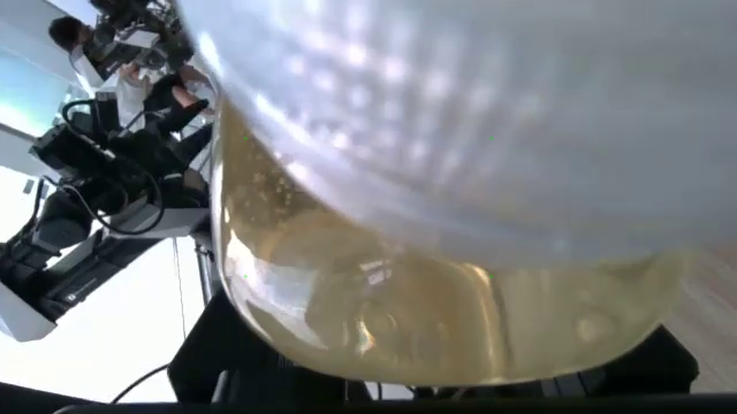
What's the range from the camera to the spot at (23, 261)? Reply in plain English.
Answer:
By my estimate, the spot at (23, 261) is 21.8 inches from the camera.
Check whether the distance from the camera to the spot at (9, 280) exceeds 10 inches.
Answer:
yep
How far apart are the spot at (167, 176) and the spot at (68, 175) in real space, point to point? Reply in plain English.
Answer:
As the crow flies, the spot at (167, 176) to the spot at (68, 175) is 4.8 inches.
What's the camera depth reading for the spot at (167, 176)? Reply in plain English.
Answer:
From where the picture was taken, the spot at (167, 176) is about 23.0 inches away.
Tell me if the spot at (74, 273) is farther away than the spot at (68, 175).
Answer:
yep
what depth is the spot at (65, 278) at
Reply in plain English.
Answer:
Along the camera's viewing axis, the spot at (65, 278) is 23.5 inches out.
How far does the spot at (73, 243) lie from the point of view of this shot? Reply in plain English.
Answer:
The depth of the spot at (73, 243) is 22.0 inches.
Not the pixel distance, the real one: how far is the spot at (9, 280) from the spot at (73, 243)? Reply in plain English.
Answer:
The 3D distance between the spot at (9, 280) and the spot at (73, 243) comes to 4.3 inches.
